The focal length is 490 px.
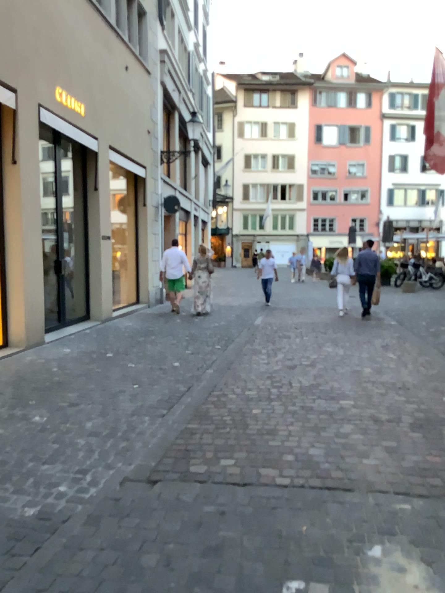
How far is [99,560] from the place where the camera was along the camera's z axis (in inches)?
84.7

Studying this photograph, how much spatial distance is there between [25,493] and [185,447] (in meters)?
1.09

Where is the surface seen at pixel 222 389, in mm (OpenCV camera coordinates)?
(9, 972, 4793)

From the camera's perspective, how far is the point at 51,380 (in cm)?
493

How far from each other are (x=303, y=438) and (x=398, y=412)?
3.36 feet

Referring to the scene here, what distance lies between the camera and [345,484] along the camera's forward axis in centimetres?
283

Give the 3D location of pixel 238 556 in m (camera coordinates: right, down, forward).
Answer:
(0.08, 1.17, 2.16)

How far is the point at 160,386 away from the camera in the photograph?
488 cm

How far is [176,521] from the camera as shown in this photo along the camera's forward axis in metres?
2.45

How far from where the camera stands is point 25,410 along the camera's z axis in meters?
4.12

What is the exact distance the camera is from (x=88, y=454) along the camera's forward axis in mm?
3328

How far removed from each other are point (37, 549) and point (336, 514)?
1444 millimetres

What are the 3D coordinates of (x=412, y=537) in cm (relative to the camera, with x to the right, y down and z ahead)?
(89, 115, 227)

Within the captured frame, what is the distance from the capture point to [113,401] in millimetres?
4461

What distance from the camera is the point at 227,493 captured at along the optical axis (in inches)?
107
